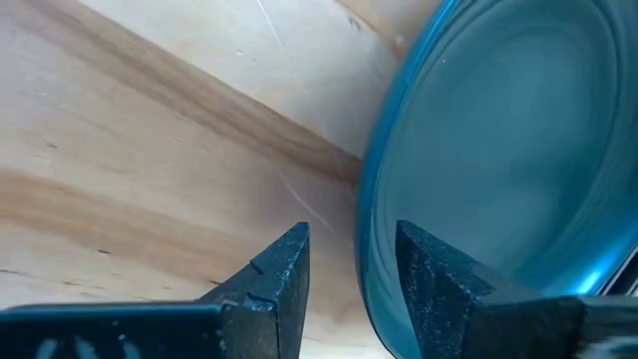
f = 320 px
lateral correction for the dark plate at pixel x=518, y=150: right
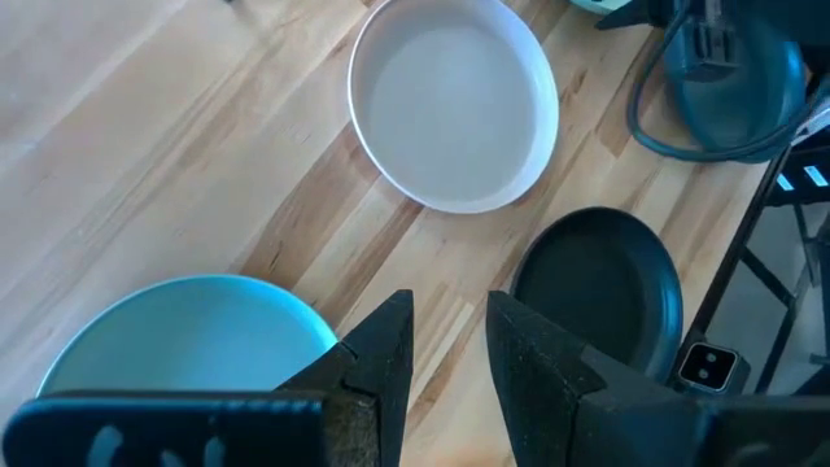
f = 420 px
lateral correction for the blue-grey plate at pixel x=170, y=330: left
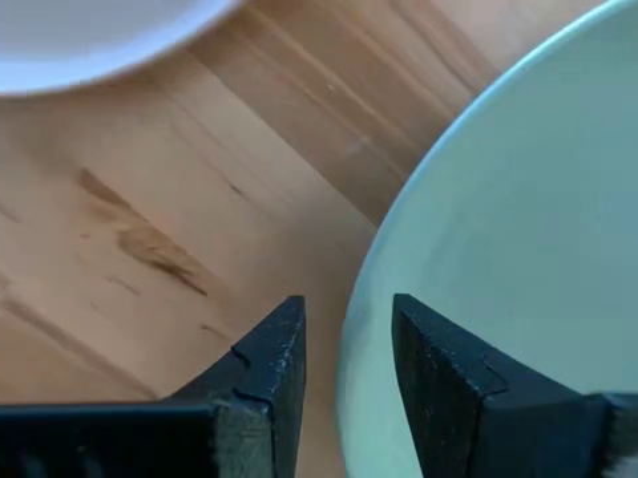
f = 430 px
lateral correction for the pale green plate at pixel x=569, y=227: right
